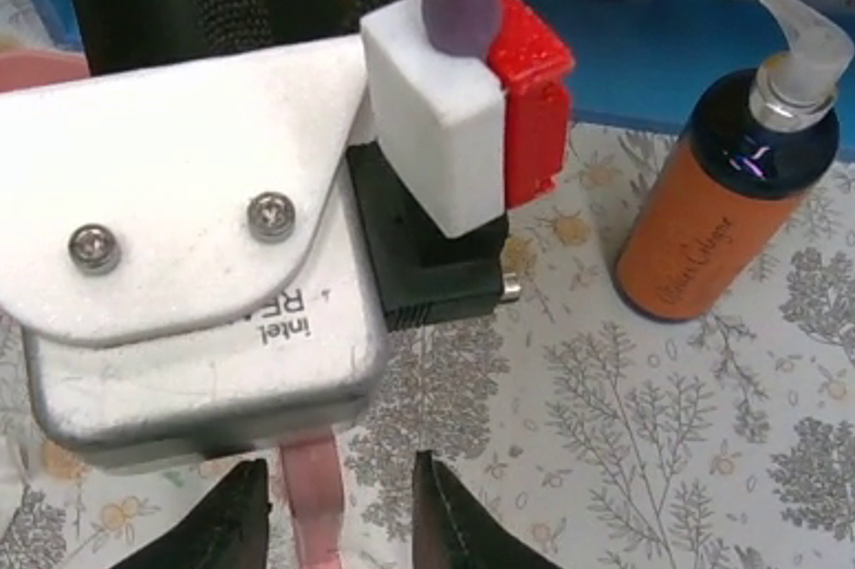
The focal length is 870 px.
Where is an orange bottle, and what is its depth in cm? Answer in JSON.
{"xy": [756, 144], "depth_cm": 32.2}
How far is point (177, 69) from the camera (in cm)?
10.1
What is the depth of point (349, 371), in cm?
9.9
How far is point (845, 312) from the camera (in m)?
0.445
